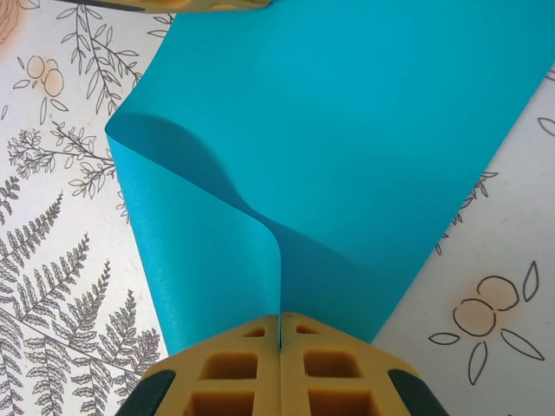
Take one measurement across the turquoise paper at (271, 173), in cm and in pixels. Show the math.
Actual size: about 10.5 cm
Endpoints: (120, 183), (488, 160)
Size in the image = sqrt((488 - 120)^2 + (183 - 160)^2) = 369 px
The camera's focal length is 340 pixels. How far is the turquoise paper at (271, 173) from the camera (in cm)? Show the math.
Depth = focal length * actual size / size in the image = 340 * 10.5 / 369 = 9.7 cm
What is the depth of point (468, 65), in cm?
8.1
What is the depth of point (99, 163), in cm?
11.5
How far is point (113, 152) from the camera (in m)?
0.111
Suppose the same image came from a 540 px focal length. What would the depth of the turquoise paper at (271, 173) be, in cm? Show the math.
Depth = focal length * actual size / size in the image = 540 * 10.5 / 369 = 15.4 cm
